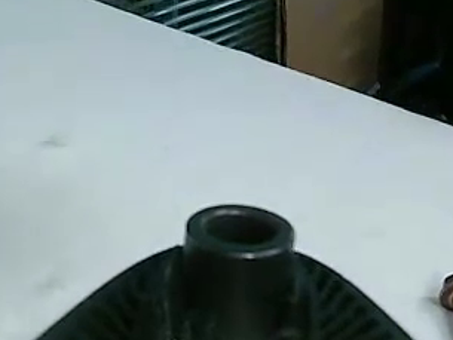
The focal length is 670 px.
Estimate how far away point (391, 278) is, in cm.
32.7
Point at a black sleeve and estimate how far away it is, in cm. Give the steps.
Position in the image: (236, 306)
Edge pixels: (174, 317), (298, 313)
Span in pixels = sqrt((298 - 174)^2 + (317 - 313)^2) = 124 px
True span ≈ 2.1 cm
Distance = focal length * true span / span in pixels = 670 * 2.1 / 124 = 11.3 cm
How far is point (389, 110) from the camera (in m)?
0.493
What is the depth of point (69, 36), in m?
0.565
